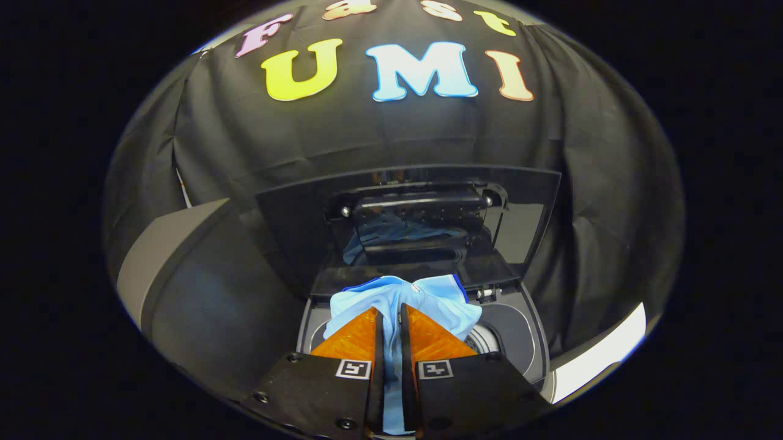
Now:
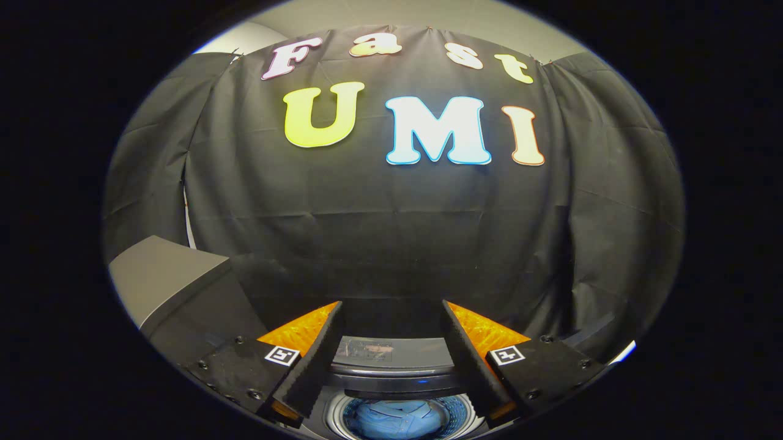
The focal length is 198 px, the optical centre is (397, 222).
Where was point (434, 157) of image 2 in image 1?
[420, 92]
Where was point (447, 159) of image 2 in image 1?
[433, 93]
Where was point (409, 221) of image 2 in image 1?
[402, 144]
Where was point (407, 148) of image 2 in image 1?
[392, 86]
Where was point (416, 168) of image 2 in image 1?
[404, 102]
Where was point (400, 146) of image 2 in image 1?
[386, 85]
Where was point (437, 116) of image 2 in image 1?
[419, 58]
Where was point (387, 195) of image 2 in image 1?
[381, 125]
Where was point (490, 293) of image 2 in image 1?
hidden
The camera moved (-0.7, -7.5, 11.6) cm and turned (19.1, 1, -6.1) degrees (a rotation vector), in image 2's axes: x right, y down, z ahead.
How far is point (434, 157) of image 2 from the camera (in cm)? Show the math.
In image 1: (420, 92)
Lens distortion: too large to triangulate
Depth by eye ≈ 52.4 cm
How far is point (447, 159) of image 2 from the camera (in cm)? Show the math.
In image 1: (433, 93)
Lens distortion: too large to triangulate
Depth by eye ≈ 52.3 cm
